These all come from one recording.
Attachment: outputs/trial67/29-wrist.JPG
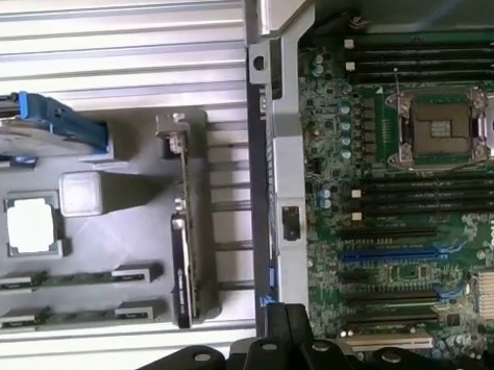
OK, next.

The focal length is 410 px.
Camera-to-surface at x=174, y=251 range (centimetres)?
33

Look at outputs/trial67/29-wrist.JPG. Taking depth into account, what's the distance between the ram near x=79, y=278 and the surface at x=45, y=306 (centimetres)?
5

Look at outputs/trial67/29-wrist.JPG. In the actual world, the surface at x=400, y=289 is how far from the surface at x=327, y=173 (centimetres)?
13

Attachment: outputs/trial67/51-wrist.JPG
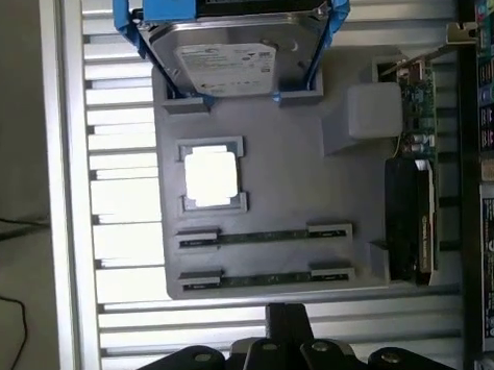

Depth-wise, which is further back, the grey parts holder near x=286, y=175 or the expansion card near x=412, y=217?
grey parts holder

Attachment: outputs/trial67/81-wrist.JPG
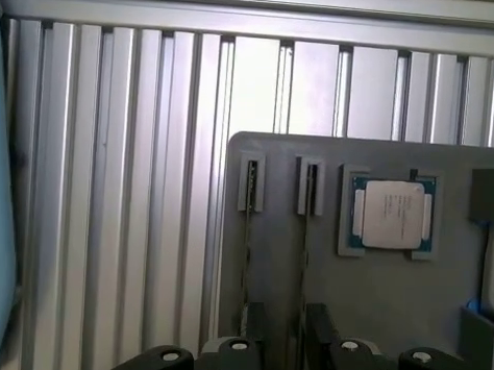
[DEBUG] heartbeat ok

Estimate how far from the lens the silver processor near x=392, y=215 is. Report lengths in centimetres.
25

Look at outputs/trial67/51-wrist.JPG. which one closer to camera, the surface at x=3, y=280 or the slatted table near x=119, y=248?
slatted table near x=119, y=248

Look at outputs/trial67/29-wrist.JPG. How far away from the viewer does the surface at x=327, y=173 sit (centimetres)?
38

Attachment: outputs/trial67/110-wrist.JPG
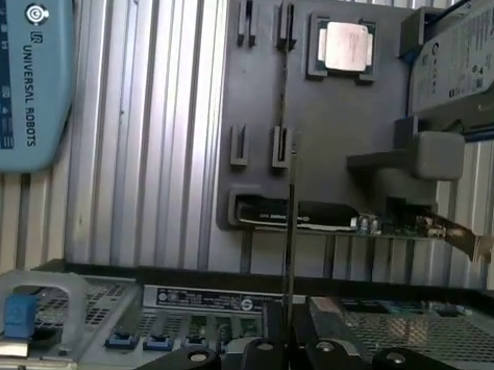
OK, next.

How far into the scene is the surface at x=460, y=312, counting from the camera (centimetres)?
36

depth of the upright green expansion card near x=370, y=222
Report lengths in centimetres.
32

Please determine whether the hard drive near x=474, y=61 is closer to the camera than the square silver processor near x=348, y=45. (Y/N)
Y.

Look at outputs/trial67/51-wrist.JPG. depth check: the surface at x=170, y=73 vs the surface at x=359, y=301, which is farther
surface at x=359, y=301

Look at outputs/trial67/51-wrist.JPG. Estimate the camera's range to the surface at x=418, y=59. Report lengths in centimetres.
28

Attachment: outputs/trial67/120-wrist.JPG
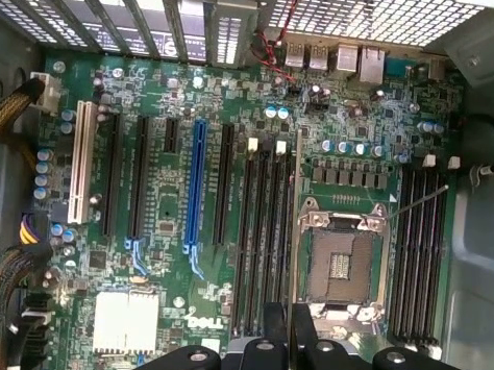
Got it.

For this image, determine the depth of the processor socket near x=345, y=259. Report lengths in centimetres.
32

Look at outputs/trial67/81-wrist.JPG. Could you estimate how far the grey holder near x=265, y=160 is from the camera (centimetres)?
24

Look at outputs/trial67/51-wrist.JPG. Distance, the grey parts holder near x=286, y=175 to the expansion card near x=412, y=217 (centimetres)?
11

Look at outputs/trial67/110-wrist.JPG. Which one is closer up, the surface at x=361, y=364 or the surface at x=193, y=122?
surface at x=361, y=364

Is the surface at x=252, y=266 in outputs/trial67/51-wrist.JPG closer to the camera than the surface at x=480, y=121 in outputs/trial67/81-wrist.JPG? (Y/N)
N.

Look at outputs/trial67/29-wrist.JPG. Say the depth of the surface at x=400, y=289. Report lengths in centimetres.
38

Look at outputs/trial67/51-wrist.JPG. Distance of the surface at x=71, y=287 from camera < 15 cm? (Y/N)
N.

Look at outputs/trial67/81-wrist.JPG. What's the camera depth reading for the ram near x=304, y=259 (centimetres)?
27

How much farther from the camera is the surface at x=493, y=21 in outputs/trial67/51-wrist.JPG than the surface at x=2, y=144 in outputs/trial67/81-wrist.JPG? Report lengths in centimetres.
7

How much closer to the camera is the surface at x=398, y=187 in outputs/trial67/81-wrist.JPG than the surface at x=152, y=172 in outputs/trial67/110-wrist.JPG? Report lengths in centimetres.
12

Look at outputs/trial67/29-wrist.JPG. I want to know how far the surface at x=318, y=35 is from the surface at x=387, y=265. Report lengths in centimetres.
22

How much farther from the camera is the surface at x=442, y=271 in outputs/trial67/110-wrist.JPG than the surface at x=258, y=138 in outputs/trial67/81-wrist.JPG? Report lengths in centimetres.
13

